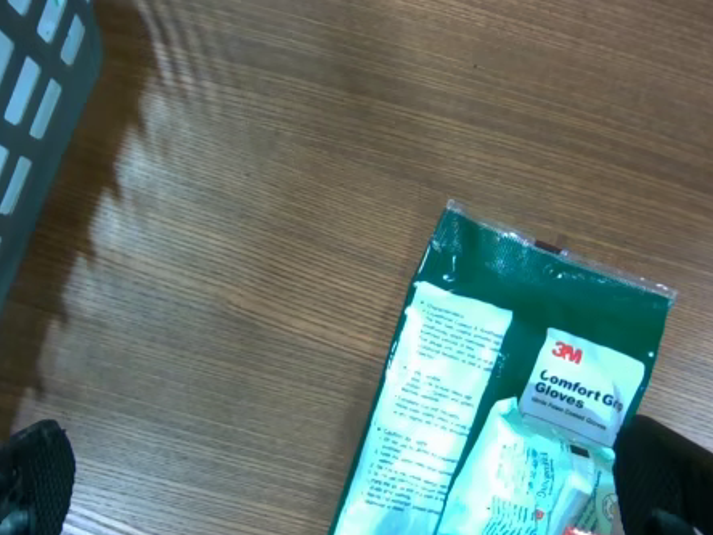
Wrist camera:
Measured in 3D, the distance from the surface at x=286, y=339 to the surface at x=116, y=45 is 0.19 m.
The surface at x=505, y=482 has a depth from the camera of 0.23 m.
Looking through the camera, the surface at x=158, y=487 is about 0.27 m away.
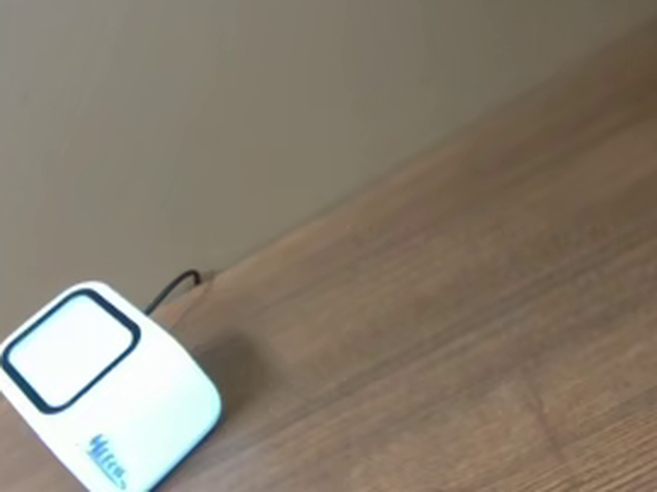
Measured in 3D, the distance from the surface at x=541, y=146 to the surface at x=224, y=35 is 0.24 m.
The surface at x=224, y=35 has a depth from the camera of 0.57 m.
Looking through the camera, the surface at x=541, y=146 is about 0.54 m away.
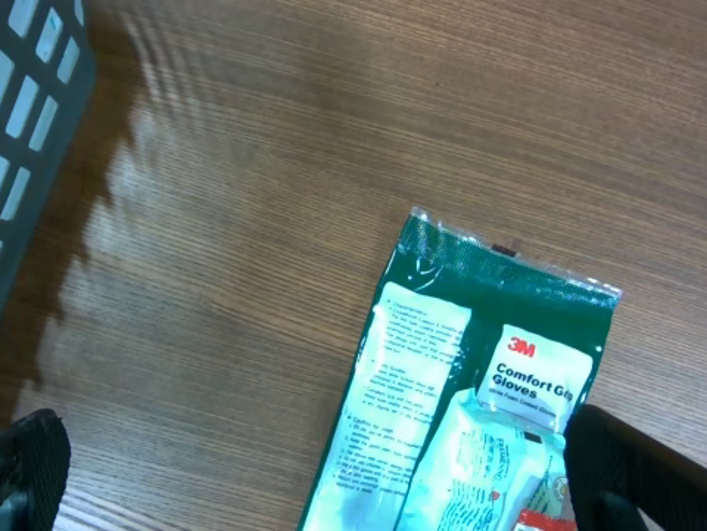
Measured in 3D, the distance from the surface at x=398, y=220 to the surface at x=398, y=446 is 0.13 m.
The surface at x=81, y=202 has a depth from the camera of 0.27 m.
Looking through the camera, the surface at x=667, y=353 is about 0.30 m away.
